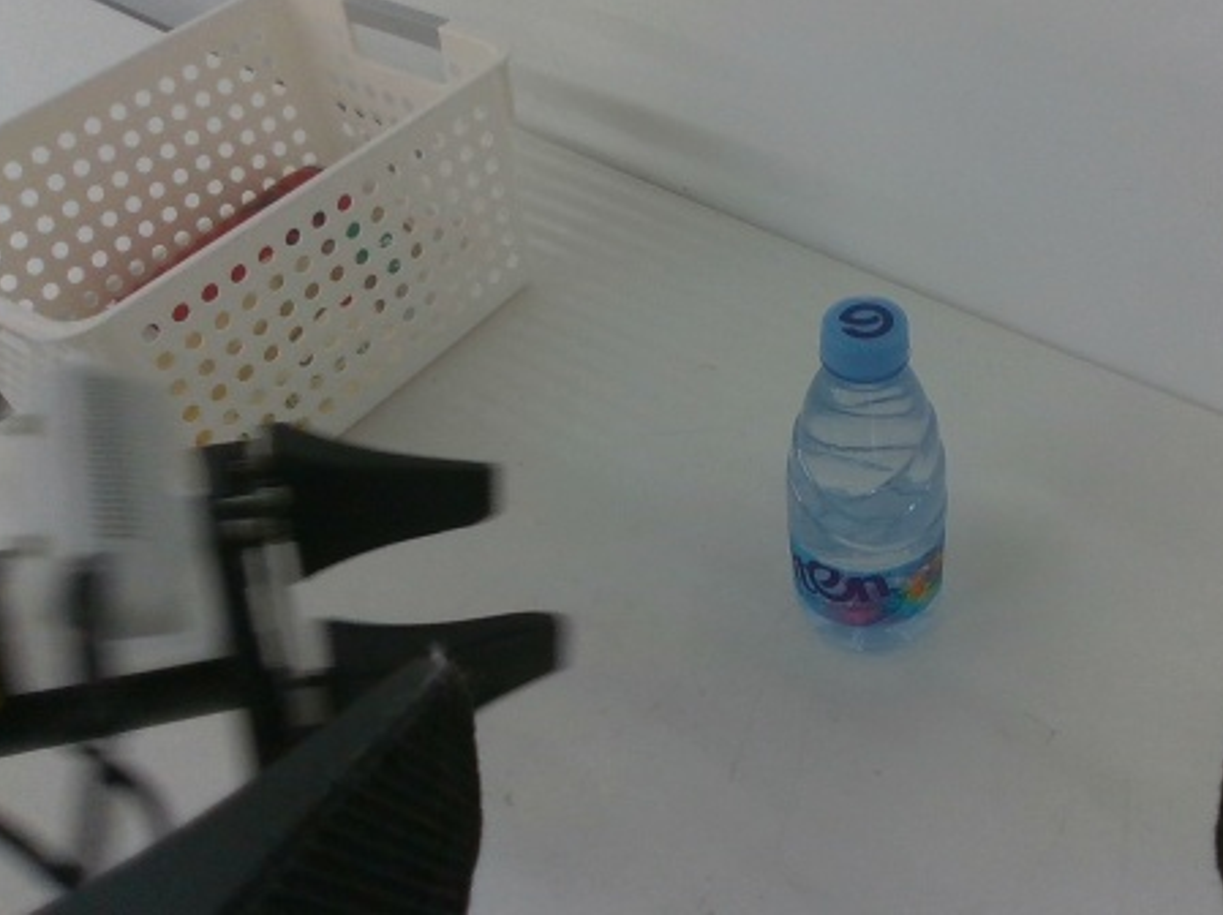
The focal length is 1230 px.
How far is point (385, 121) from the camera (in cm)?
71.2
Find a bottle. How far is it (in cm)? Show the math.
Location: (867, 480)
Opposite edges: (788, 472), (946, 472)
Size in the image = 946 - 788 = 158 px
Actual size ≈ 6.1 cm
Depth = focal length × actual size / size in the image = 1230 × 6.1 / 158 = 47.5 cm
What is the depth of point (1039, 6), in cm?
54.9
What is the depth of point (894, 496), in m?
0.463
